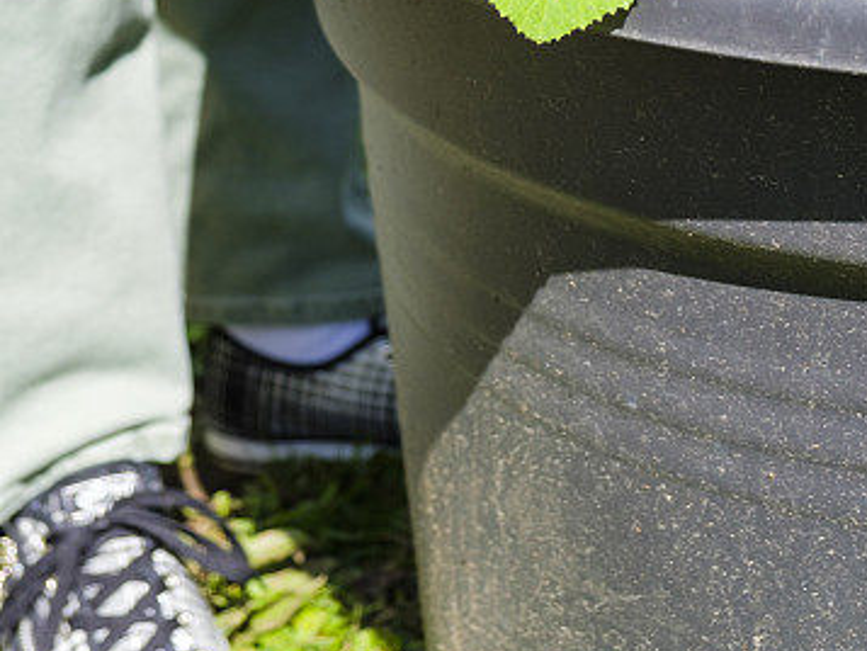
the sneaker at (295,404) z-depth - 1.71 metres
